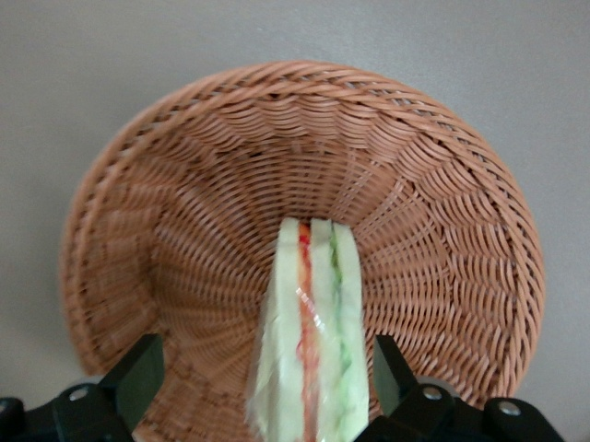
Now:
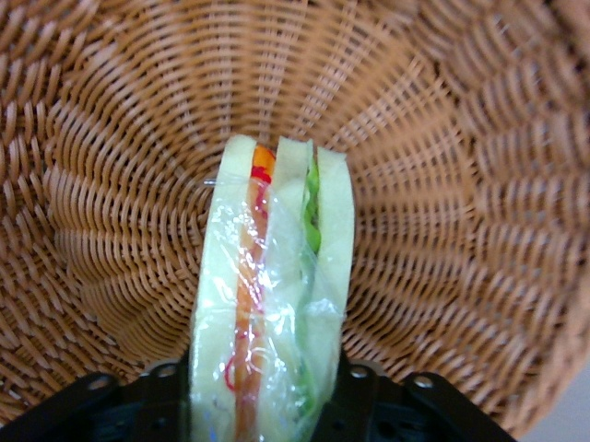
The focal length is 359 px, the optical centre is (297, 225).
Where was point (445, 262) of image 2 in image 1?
[434, 306]
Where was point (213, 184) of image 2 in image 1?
[270, 272]
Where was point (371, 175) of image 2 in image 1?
[376, 257]
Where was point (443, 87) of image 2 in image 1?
[419, 196]
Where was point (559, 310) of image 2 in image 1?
[506, 340]
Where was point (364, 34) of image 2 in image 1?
[362, 170]
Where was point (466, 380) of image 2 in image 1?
[456, 385]
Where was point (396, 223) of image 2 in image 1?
[397, 285]
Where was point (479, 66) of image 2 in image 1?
[439, 190]
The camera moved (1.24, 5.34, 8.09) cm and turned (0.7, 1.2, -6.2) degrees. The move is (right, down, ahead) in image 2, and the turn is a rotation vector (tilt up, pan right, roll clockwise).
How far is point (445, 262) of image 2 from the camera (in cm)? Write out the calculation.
Match in image 1: (434, 306)
Lens distortion: small
Corrected for the turn = (434, 306) rotated by (-0.7, -1.2, 6.2) degrees = (416, 324)
Shift in y = 324 - 262 = 62 px
Pixels from centre = 324 - 225 = 99 px
Depth = (focal length · move down - pixels from centre · move ahead) / shift = (359 · 5.34 - 99 · 8.09) / 62 = (1917.06 - 800.91) / 62 = 1116.15 / 62 = 18.0 cm
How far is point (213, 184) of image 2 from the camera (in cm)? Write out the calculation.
Match in image 1: (270, 272)
Lens distortion: small
Corrected for the turn = (270, 272) rotated by (-0.7, -1.2, 6.2) degrees = (257, 273)
Shift in y = 273 - 184 = 89 px
Pixels from centre = 273 - 225 = 48 px
Depth = (focal length · move down - pixels from centre · move ahead) / shift = (359 · 5.34 - 48 · 8.09) / 89 = (1917.06 - 388.32) / 89 = 1528.74 / 89 = 17.2 cm
